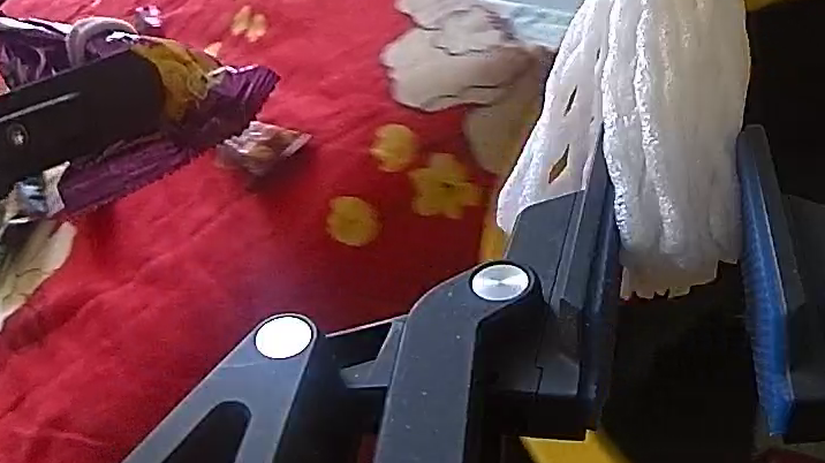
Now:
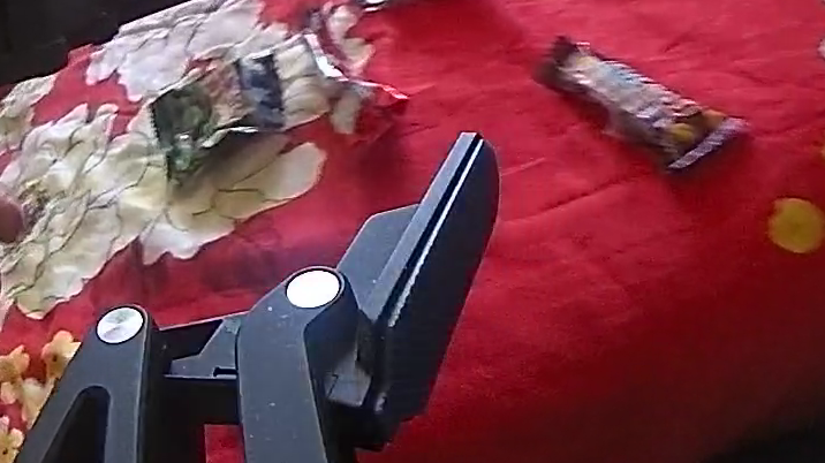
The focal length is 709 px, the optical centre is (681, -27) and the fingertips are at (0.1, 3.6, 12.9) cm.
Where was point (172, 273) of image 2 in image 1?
out of view
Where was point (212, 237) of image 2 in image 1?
[10, 312]
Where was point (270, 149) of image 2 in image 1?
[43, 233]
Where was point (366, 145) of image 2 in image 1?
[93, 214]
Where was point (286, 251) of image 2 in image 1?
[48, 311]
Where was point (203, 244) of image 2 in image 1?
[5, 319]
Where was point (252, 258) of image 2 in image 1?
[31, 321]
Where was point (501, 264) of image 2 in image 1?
[157, 288]
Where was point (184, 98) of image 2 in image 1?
out of view
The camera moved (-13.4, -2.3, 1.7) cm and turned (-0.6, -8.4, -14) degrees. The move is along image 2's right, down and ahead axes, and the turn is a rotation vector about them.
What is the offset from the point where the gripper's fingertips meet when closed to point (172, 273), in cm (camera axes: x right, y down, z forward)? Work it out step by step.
Match in image 1: out of view, so can't triangulate
Depth by eye ≈ 20.6 cm
Right of the camera ≈ -20.1 cm
Down from the camera ≈ 11.8 cm
Offset = (right, down, depth) − fingertips = (-20.1, 11.8, 20.6) − (0.1, 3.6, 12.9) = (-20.2, 8.2, 7.7) cm
Is that point where the fingertips would close? no
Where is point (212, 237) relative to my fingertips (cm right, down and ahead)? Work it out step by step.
Match in image 1: (10, 312)
Lens distortion: too large to triangulate
Depth by eye ≈ 22.1 cm
Right of the camera ≈ -18.6 cm
Down from the camera ≈ 10.5 cm
Offset = (right, down, depth) − fingertips = (-18.6, 10.5, 22.1) − (0.1, 3.6, 12.9) = (-18.7, 6.9, 9.2) cm
Is that point where the fingertips would close? no
